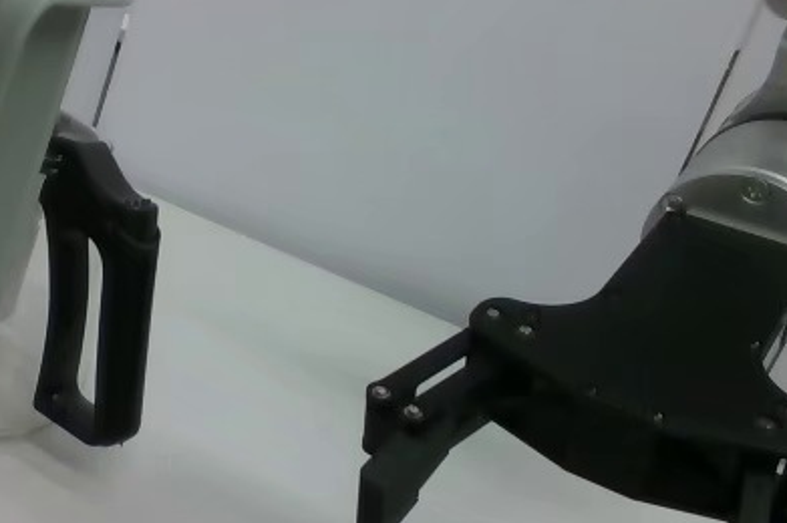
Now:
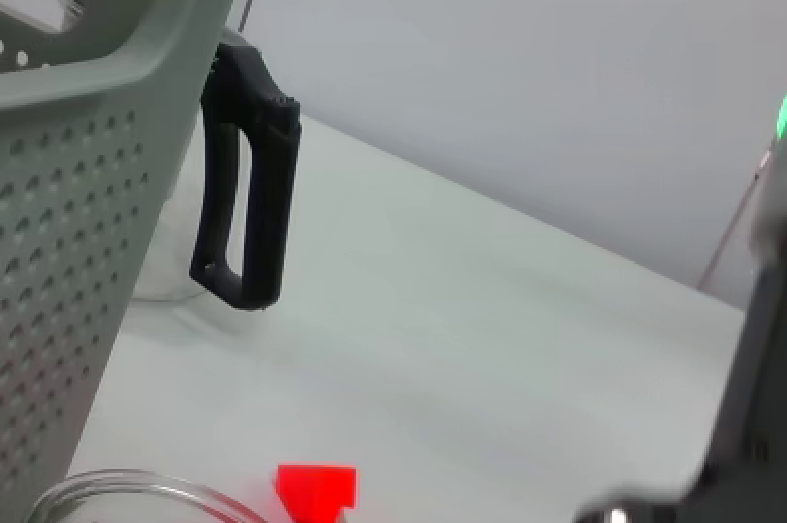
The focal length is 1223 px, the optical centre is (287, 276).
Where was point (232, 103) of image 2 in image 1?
[79, 206]
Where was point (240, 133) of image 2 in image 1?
[89, 242]
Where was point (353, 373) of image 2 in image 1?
[227, 511]
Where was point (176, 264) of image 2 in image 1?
[18, 389]
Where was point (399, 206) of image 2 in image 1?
[274, 304]
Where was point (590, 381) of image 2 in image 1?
[489, 499]
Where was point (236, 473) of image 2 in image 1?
out of view
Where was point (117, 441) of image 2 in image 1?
out of view
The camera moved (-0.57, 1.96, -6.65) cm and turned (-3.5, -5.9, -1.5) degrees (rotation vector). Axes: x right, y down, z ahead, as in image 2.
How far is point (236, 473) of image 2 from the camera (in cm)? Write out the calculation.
Match in image 1: out of view, so can't triangulate
Estimated depth ≈ 44.4 cm
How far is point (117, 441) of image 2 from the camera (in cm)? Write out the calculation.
Match in image 1: out of view, so can't triangulate
Estimated depth ≈ 43.8 cm
